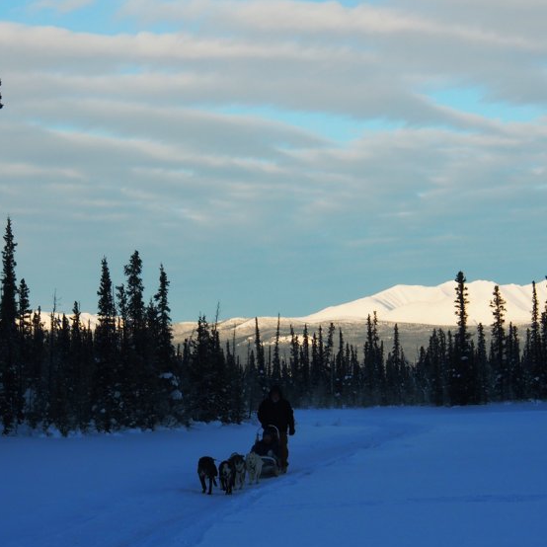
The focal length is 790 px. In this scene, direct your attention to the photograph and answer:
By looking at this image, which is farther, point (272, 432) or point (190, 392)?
point (190, 392)

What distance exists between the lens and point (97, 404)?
1427 inches

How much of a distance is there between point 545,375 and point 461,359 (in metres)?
7.97

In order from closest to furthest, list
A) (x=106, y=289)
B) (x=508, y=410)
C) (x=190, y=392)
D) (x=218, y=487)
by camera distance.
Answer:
(x=218, y=487) < (x=190, y=392) < (x=106, y=289) < (x=508, y=410)

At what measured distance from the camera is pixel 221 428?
141 feet

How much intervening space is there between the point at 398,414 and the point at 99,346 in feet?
128

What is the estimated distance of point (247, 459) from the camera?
1651 centimetres

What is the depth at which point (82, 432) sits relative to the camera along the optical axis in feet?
110

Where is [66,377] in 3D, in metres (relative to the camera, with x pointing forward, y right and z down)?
(48.59, -12.86, 6.47)

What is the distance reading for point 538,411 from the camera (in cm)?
5599

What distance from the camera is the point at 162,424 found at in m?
39.1

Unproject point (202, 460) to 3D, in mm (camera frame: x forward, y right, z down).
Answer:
(14931, -1347, 3570)

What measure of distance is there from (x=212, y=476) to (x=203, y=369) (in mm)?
33026

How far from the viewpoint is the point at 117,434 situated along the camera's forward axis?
33.9 meters

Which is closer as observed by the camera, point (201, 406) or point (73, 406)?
point (73, 406)

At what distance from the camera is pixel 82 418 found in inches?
1395

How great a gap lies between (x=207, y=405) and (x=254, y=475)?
30165 mm

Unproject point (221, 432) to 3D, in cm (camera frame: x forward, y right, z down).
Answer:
(3682, -244, 750)

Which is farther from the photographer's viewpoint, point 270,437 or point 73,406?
point 73,406

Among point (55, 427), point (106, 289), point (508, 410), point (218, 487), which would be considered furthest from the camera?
point (508, 410)

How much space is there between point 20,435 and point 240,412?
2140 centimetres

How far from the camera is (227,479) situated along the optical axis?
48.6 ft

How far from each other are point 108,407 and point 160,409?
332cm
